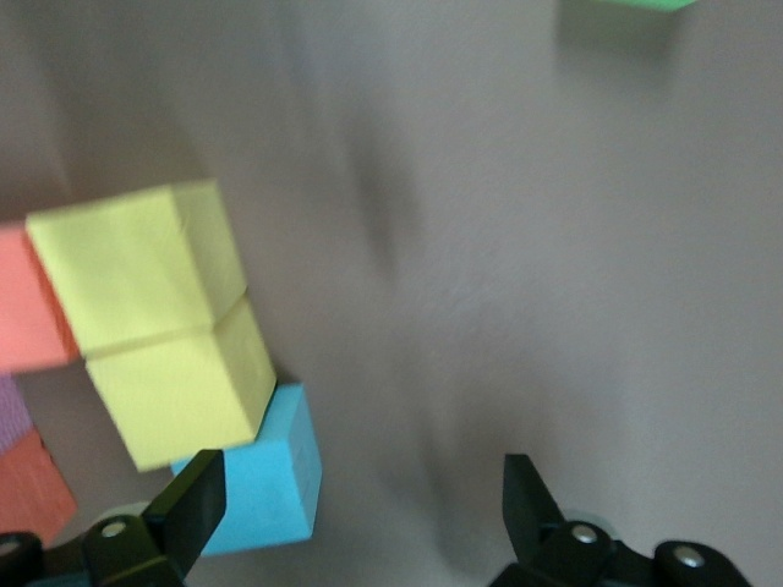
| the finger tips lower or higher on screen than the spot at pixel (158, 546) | higher |
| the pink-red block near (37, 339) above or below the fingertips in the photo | above |
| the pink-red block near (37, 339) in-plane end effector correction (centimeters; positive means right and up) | (-14.6, 4.1) |
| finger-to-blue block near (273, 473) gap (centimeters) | 9.0 |
